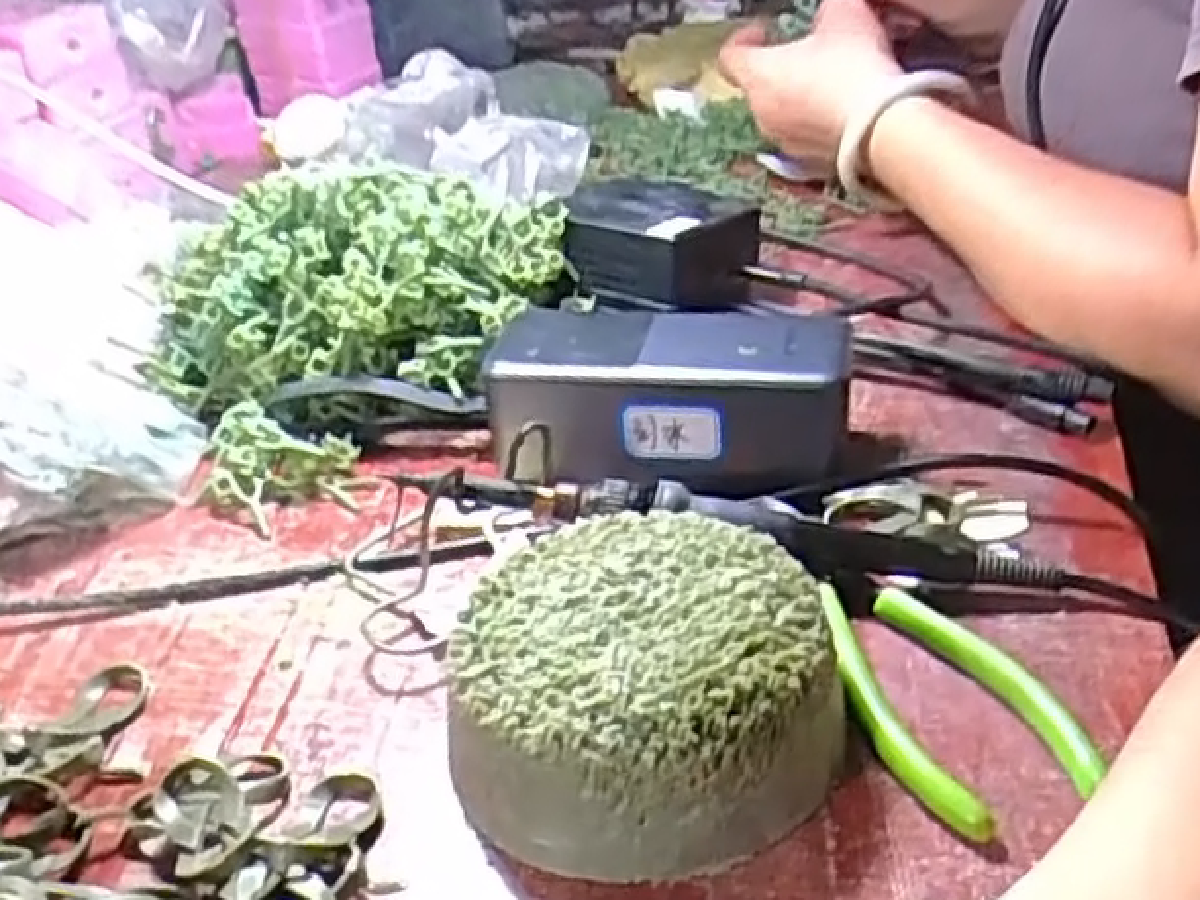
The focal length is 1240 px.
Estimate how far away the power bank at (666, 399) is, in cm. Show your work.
Endpoints: (483, 392), (849, 403)
Actual span ≈ 13.6 cm
Span in pixels = √((849 - 483)² + (403 - 392)²) = 366 px
Distance from the camera = focal length · actual span / span in pixels = 1240 · 13.6 / 366 = 46.1 cm
